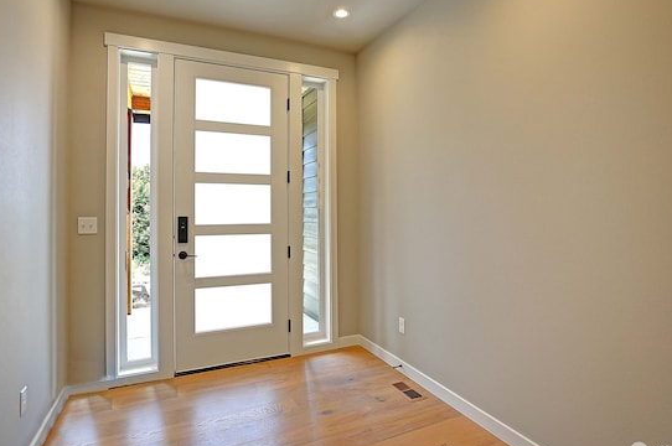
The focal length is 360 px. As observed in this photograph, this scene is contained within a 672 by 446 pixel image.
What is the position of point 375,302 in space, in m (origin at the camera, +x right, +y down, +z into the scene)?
(0.33, 0.69, 3.15)

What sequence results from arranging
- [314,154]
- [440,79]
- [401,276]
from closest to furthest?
1. [440,79]
2. [401,276]
3. [314,154]

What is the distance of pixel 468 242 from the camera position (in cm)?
220

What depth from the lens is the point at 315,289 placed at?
135 inches

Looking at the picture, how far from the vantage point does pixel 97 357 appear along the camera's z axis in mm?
2471

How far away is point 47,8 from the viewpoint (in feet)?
6.23

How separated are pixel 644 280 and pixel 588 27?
1.08 meters

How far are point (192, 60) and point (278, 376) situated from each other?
2.50 metres

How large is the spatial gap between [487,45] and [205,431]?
2710mm

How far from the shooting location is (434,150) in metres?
2.44

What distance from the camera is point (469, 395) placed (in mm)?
2232

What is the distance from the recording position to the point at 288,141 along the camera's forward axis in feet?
9.89

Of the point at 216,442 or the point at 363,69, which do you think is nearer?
the point at 216,442

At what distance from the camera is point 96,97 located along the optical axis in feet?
7.95

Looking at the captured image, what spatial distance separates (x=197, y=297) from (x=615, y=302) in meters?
2.56

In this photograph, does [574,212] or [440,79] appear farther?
[440,79]

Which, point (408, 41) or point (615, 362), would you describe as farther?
point (408, 41)

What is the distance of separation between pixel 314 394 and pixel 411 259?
1.15 meters

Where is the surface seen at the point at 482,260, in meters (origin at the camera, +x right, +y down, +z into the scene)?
(0.85, 0.21, 2.11)

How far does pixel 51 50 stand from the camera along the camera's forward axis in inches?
77.7

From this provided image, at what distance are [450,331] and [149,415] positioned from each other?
194 centimetres

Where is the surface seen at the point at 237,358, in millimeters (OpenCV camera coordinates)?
(-799, 1091, 2908)

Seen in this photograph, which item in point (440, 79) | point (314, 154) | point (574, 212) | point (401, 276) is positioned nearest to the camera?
point (574, 212)
